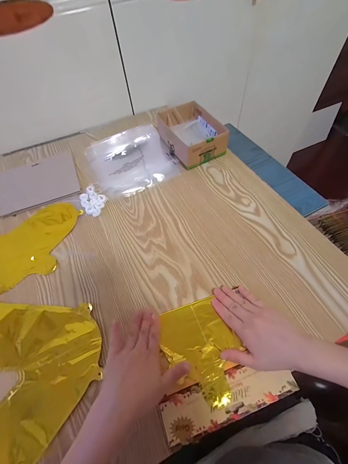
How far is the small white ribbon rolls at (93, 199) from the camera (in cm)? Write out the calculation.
Opposite edges: (79, 195), (101, 213)
Physical span ≈ 6.7 cm
Span in the image = √((101 − 79)² + (213 − 195)²) = 28 px
Focal length ≈ 220 px
Distance = focal length × physical span / span in the image = 220 × 6.7 / 28 = 52.6 cm
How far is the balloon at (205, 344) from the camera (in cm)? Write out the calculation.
Opposite edges: (166, 312), (227, 405)
Physical span ≈ 17.6 cm
Span in the image = √((227 − 166)² + (405 − 312)²) = 111 px
Distance = focal length × physical span / span in the image = 220 × 17.6 / 111 = 34.9 cm
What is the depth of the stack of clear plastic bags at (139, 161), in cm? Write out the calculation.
Opposite edges: (94, 176), (166, 146)
Physical span ≈ 22.2 cm
Span in the image = √((166 − 94)² + (176 − 146)²) = 78 px
Distance = focal length × physical span / span in the image = 220 × 22.2 / 78 = 62.6 cm
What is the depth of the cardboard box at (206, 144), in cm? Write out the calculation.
Opposite edges: (181, 104), (206, 162)
Physical span ≈ 17.2 cm
Span in the image = √((206 − 181)² + (162 − 104)²) = 63 px
Distance = focal length × physical span / span in the image = 220 × 17.2 / 63 = 60.1 cm
